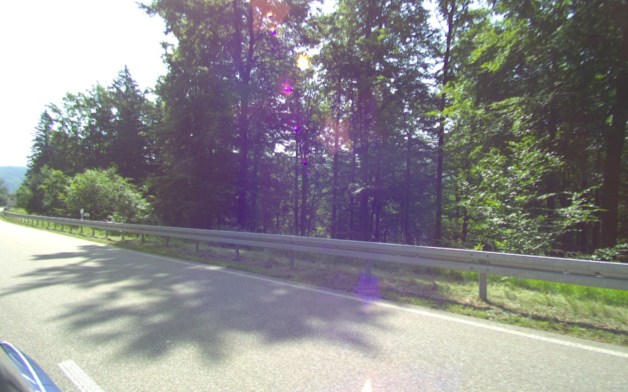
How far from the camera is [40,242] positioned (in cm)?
1468

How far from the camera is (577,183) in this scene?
1171 cm

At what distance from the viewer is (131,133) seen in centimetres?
6104

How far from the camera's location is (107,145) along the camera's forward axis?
194ft

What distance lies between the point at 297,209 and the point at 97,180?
2446cm

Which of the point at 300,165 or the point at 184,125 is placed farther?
the point at 300,165

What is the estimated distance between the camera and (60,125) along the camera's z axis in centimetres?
6285

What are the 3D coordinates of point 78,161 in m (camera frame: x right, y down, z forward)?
(-42.71, -6.04, 63.18)

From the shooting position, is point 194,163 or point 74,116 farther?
point 74,116

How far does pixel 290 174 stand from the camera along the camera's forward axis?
2083 inches

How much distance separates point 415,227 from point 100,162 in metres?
51.7

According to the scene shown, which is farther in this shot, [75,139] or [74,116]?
[74,116]

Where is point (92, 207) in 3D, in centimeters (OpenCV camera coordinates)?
(-2387, 123, 3764)

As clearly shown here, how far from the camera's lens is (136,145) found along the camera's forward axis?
59.0m

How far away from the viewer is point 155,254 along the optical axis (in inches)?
424

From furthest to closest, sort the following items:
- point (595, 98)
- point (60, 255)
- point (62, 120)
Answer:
point (62, 120), point (595, 98), point (60, 255)

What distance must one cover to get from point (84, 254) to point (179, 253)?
312 cm

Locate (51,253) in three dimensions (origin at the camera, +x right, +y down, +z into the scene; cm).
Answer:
(-830, 179, 1104)

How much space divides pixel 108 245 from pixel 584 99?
59.9 ft

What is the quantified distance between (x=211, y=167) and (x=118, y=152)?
36.0 metres

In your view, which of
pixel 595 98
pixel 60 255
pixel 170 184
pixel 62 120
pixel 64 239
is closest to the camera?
pixel 60 255

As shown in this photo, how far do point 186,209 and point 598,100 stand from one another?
2505 centimetres

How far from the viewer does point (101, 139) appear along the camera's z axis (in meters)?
61.0
